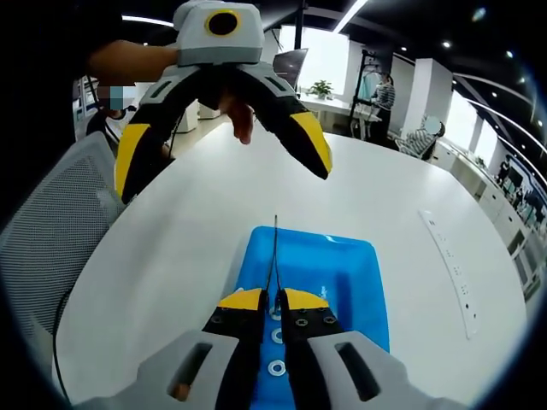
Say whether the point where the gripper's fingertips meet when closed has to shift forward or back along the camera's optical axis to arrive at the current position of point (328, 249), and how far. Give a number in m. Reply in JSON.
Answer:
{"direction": "forward", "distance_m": 0.049}

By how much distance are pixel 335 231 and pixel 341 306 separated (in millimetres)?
113

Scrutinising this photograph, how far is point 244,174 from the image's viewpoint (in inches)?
13.67

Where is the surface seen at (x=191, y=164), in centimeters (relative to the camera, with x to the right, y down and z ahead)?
(-18.7, -10.1, 36.9)

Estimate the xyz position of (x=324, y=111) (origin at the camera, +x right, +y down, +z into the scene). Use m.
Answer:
(0.781, -1.534, 2.473)

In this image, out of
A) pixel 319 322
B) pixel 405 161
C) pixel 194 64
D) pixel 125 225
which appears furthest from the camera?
pixel 405 161

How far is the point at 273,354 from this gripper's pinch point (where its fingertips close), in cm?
6.6

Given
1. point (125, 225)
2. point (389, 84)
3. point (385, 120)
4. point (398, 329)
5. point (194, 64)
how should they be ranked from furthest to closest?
point (385, 120), point (389, 84), point (125, 225), point (398, 329), point (194, 64)

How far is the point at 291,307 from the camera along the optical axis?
0.274 ft

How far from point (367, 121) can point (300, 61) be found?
1.679 m

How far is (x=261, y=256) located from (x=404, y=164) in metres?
0.641

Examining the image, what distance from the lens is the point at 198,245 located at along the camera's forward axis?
20.9 centimetres

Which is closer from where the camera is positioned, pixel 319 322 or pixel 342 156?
pixel 319 322

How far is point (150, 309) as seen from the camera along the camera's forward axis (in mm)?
134

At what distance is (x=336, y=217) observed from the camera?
0.891 ft

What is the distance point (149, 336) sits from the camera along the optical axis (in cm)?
11.1

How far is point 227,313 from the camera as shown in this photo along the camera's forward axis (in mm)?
75

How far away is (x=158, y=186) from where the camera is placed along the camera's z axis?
11.74 inches

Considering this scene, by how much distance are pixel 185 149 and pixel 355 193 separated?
257.0 cm

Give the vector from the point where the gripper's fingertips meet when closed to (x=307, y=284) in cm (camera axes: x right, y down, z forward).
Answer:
(3.1, 1.9, 5.4)

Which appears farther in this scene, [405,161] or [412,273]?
[405,161]

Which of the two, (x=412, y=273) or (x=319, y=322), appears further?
(x=412, y=273)

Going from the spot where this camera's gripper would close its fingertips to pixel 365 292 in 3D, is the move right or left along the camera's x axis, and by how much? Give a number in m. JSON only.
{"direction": "right", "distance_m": 0.082}

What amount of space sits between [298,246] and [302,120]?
0.382ft

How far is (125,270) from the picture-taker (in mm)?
160

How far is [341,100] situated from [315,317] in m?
4.382

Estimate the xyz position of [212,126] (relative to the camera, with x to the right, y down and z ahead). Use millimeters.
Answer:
(-1230, -1624, 3165)
